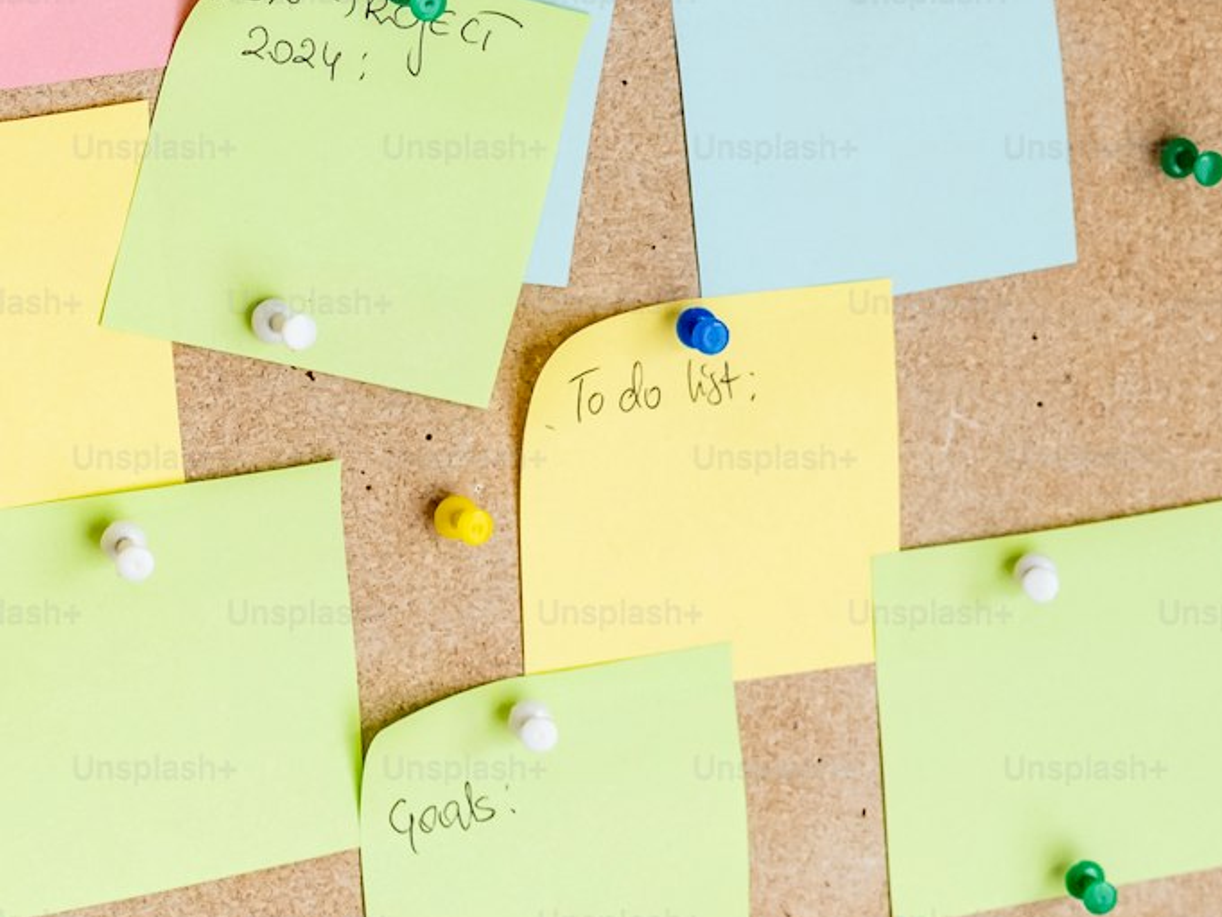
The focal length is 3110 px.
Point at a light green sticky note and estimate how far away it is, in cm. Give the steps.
Pixel: (347, 173)
Opposite edges: (108, 325), (584, 11)
Size in pixels = √((584 − 108)² + (325 − 11)²) = 570 px
Real size ≈ 10.8 cm
Distance from the camera = focal length × real size ÷ size in pixels = 3110 × 10.8 ÷ 570 = 58.9 cm
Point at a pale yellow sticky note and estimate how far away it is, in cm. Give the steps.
Pixel: (715, 481)
Opposite edges: (524, 634), (889, 341)
Size in pixels = √((889 − 524)² + (634 − 341)²) = 468 px
Real size ≈ 9.4 cm
Distance from the camera = focal length × real size ÷ size in pixels = 3110 × 9.4 ÷ 468 = 62.5 cm
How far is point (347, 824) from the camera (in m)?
0.614
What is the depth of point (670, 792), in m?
0.632
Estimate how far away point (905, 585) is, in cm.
63.9
